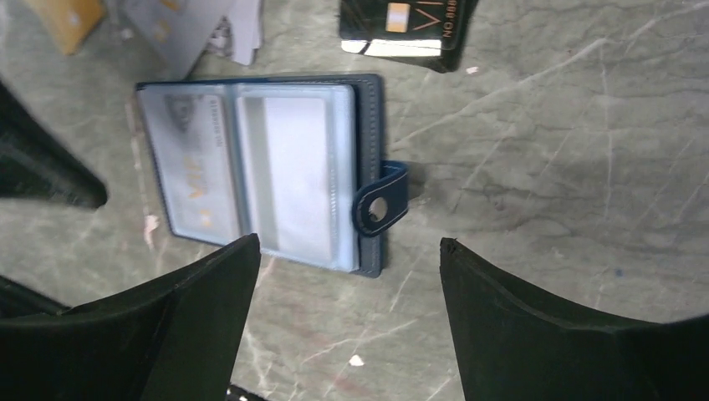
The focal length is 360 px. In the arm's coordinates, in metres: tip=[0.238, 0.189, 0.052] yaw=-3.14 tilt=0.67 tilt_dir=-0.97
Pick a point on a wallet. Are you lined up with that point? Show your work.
Wallet: pixel (267, 142)
Spot straight below the gripper: (385, 209)
Error right in the image ~ -0.062 m
Error up in the image ~ 0.033 m
Image right, in the arm's axes = (cos(yaw), sin(yaw)) = (cos(-3.14), sin(-3.14)) = (-1.000, -0.002)
Image up, in the arm's axes = (-sin(yaw), cos(yaw)) = (0.002, -1.000)
Move = error right * image right + error up * image up = -0.062 * (-1.000, -0.002) + 0.033 * (0.002, -1.000) = (0.062, -0.033) m
Target = tip + move = (0.238, 0.189) + (0.062, -0.033) = (0.300, 0.156) m
Length of the move = sqrt(0.062**2 + (-0.033)**2) = 0.070 m
Lined up (within 0.02 m)? 0.070 >= 0.02, so no
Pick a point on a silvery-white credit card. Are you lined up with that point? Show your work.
Silvery-white credit card: pixel (186, 120)
Spot straight below the gripper: (385, 209)
Error right in the image ~ -0.117 m
Error up in the image ~ 0.042 m
Image right, in the arm's axes = (cos(yaw), sin(yaw)) = (cos(-3.14), sin(-3.14)) = (-1.000, -0.002)
Image up, in the arm's axes = (-sin(yaw), cos(yaw)) = (0.002, -1.000)
Move = error right * image right + error up * image up = -0.117 * (-1.000, -0.002) + 0.042 * (0.002, -1.000) = (0.117, -0.042) m
Target = tip + move = (0.238, 0.189) + (0.117, -0.042) = (0.355, 0.147) m
Length of the move = sqrt(0.117**2 + (-0.042)**2) = 0.124 m
Lined up (within 0.02 m)? 0.124 >= 0.02, so no
